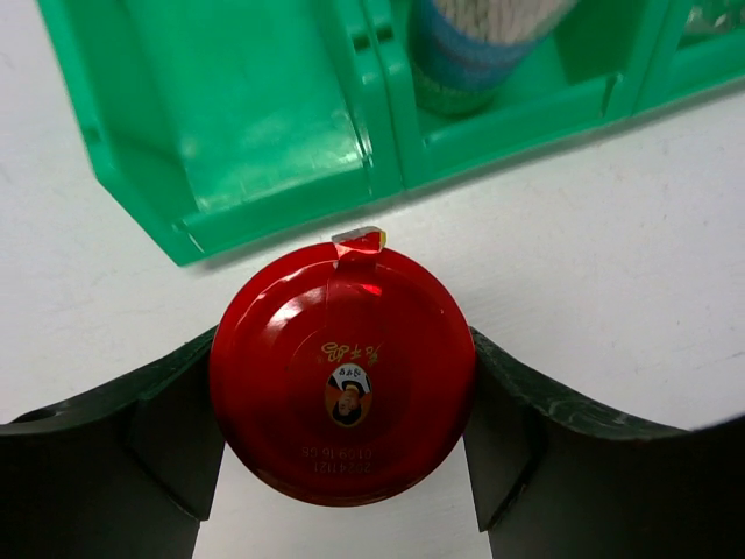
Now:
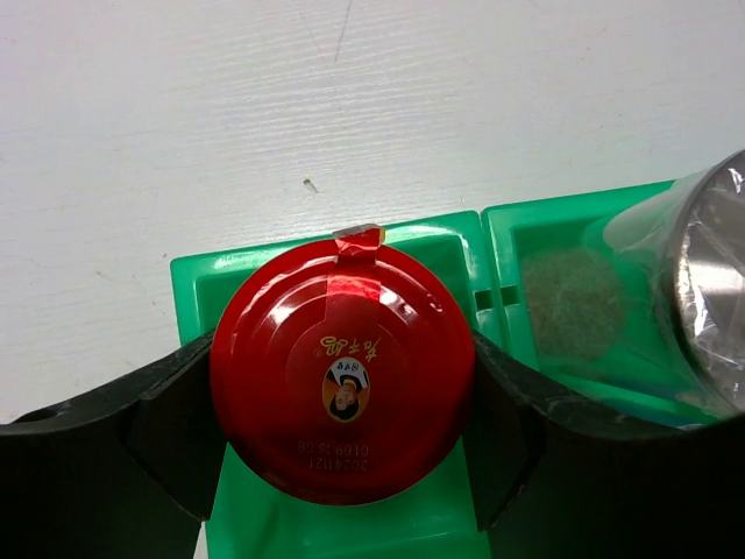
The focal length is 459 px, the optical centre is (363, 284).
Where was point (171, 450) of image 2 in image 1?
on the gripper
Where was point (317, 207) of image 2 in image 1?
out of view
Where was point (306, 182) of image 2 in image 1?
out of view
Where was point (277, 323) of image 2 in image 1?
moved
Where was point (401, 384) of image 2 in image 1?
moved
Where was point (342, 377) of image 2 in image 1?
moved
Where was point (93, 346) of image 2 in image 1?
out of view
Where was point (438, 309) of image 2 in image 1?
moved
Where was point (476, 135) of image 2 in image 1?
out of view
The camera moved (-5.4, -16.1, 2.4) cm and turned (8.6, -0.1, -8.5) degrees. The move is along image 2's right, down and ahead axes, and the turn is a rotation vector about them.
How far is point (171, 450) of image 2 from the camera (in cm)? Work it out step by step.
Same point in image 1: it moves with the camera, so can't triangulate
Depth by eye ≈ 9.2 cm
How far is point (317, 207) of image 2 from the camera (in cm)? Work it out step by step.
Same point in image 1: out of view, so can't triangulate
Depth by eye ≈ 25.5 cm
